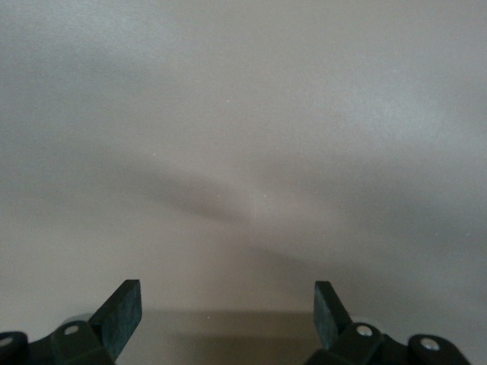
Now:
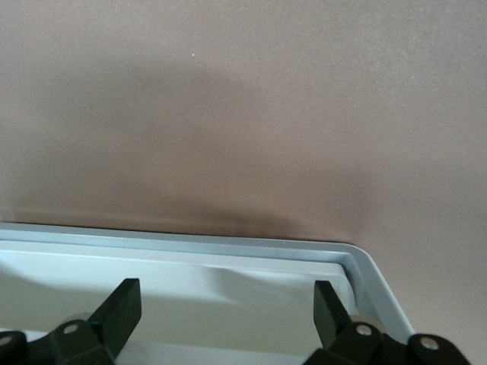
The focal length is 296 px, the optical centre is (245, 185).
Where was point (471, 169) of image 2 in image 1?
out of view
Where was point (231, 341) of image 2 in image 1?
out of view
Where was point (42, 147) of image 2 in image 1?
out of view
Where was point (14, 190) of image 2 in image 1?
out of view
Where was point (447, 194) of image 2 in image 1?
out of view
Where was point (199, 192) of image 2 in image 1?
out of view
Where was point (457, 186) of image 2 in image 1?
out of view
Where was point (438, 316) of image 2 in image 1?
out of view
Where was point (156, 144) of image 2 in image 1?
out of view
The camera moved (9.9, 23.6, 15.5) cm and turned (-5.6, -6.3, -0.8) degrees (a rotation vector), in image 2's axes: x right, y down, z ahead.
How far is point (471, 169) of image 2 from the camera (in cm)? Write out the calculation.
In image 1: out of view, so can't triangulate
Depth ≈ 17.4 cm
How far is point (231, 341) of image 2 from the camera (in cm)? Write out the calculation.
In image 1: out of view, so can't triangulate
Depth ≈ 20.8 cm
